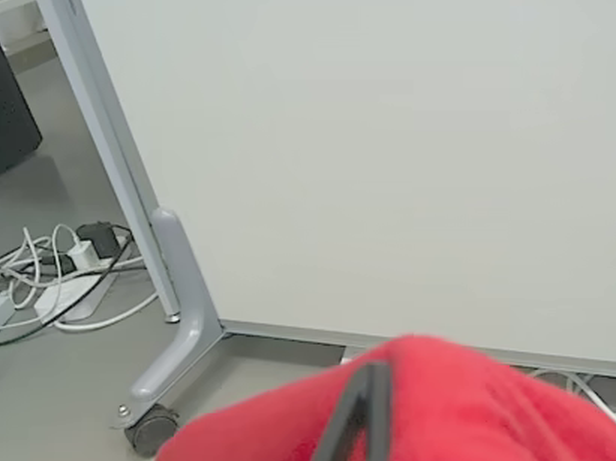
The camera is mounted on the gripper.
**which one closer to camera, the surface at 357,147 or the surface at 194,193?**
the surface at 357,147

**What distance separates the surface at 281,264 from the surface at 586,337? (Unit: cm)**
roughly 36.4 cm

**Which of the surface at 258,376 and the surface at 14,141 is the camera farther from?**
the surface at 14,141

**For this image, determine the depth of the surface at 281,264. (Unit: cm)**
roughly 88.4 cm

